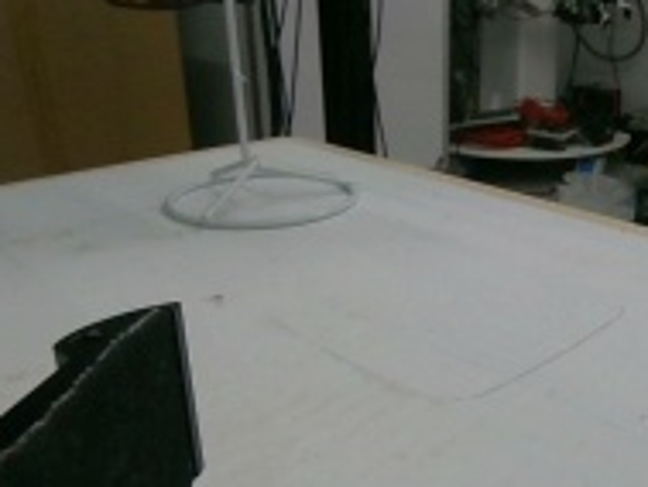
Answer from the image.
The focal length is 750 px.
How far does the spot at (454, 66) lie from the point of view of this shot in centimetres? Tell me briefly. Around 294.7 centimeters.
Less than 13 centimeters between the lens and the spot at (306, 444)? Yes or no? No
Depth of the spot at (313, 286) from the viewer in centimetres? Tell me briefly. It's 41.5 centimeters away.
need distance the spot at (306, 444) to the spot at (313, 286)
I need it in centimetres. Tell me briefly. The distance is about 15.0 centimeters.
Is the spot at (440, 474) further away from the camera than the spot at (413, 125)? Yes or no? No
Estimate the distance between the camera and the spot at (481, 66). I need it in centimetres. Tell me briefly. Depth: 308.2 centimeters.
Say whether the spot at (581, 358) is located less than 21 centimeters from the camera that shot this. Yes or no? No
